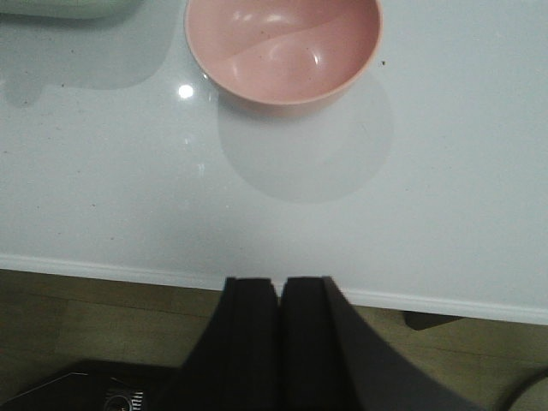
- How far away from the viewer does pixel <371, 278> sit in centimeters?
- 29.1 cm
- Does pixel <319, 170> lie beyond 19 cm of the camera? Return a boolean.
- True
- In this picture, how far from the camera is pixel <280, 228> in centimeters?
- 30.3 cm
